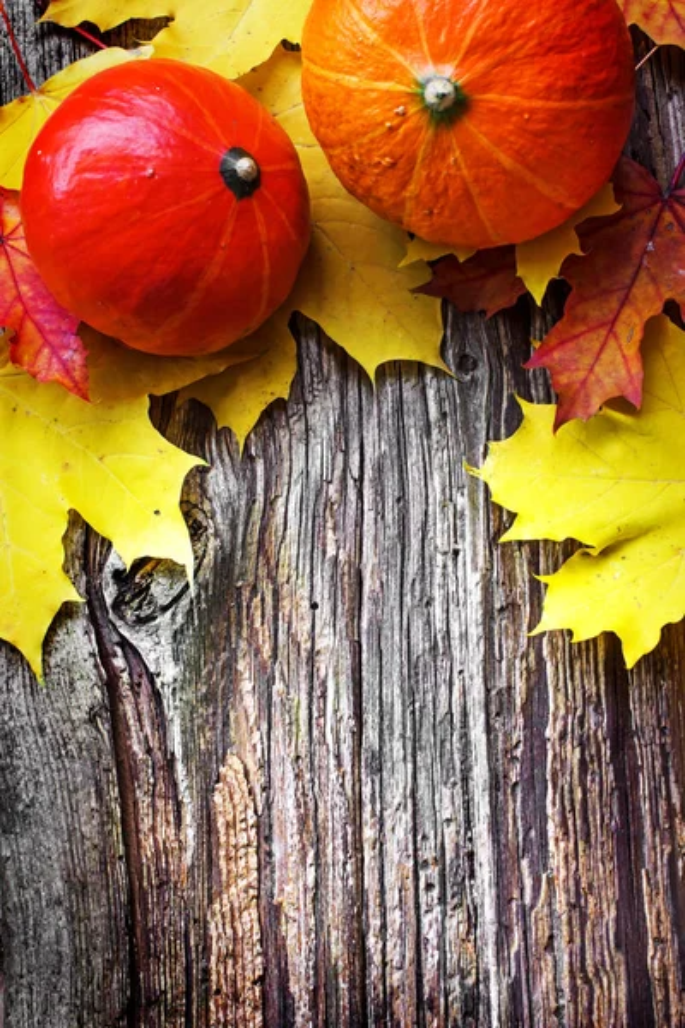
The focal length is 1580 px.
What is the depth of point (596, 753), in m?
0.89
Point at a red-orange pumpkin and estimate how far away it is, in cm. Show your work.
Location: (165, 206)
Opposite edges: (79, 86), (254, 326)
Apparent size = √((254 - 79)² + (326 - 86)²) = 297 px
Physical size ≈ 15.5 cm
Depth = focal length × physical size / apparent size = 1580 × 15.5 / 297 = 82.5 cm
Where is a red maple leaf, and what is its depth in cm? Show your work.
Location: (476, 281)
Opposite edges: (415, 290), (518, 278)
Apparent size = √((518 - 415)² + (290 - 278)²) = 104 px
Physical size ≈ 5.8 cm
Depth = focal length × physical size / apparent size = 1580 × 5.8 / 104 = 88.1 cm
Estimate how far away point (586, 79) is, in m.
0.80
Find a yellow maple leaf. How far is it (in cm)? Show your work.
Location: (348, 251)
Opposite edges: (266, 62), (399, 357)
Apparent size = √((399 - 266)² + (357 - 62)²) = 324 px
Physical size ≈ 18.2 cm
Depth = focal length × physical size / apparent size = 1580 × 18.2 / 324 = 88.8 cm
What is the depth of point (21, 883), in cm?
88.9
